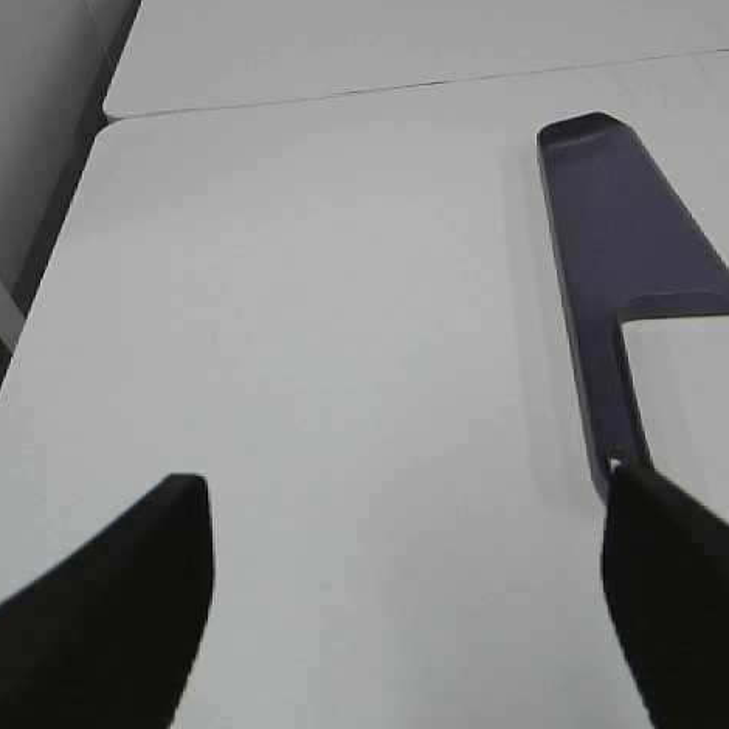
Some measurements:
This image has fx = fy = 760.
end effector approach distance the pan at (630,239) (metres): 0.413
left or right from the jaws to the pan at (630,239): right
